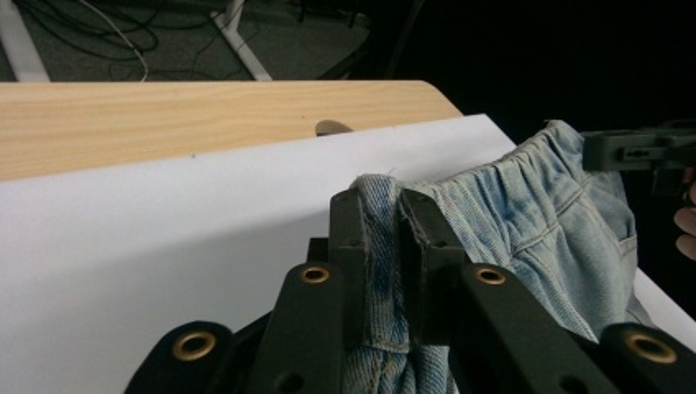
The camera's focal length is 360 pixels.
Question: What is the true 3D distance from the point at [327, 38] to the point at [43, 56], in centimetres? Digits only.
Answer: 135

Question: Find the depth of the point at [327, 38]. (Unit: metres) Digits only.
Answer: 2.03

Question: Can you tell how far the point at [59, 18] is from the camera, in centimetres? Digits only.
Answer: 119

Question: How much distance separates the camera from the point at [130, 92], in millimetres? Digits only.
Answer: 262

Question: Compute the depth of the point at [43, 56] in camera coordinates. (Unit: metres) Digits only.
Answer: 1.07

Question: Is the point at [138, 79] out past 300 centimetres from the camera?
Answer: no

